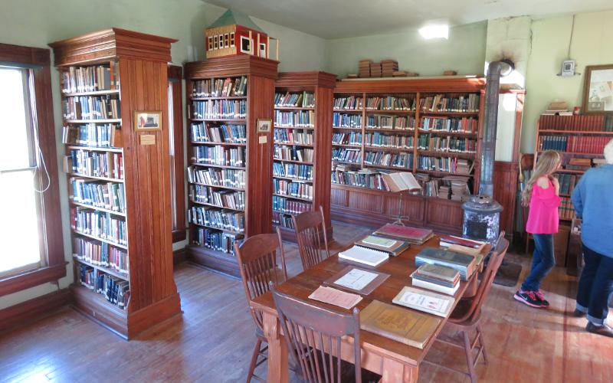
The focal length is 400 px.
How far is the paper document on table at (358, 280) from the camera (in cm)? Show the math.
Edge pixels: (333, 283), (378, 274)
Physical size ≈ 27.5 cm
Apparent size = √((378 - 333)² + (283 - 274)²) = 46 px
Distance = focal length · physical size / apparent size = 400 · 27.5 / 46 = 239.1 cm
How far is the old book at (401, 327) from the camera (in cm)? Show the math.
Edge pixels: (360, 312), (433, 334)
Physical size ≈ 36.0 cm
Apparent size = √((433 - 360)² + (334 - 312)²) = 76 px
Distance = focal length · physical size / apparent size = 400 · 36.0 / 76 = 189.5 cm
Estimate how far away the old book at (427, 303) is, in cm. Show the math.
Edge pixels: (394, 296), (451, 311)
Physical size ≈ 30.9 cm
Apparent size = √((451 - 394)² + (311 - 296)²) = 59 px
Distance = focal length · physical size / apparent size = 400 · 30.9 / 59 = 209.5 cm
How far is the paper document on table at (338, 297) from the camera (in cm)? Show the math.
Edge pixels: (313, 291), (358, 303)
Physical size ≈ 24.9 cm
Apparent size = √((358 - 313)² + (303 - 291)²) = 47 px
Distance = focal length · physical size / apparent size = 400 · 24.9 / 47 = 211.9 cm
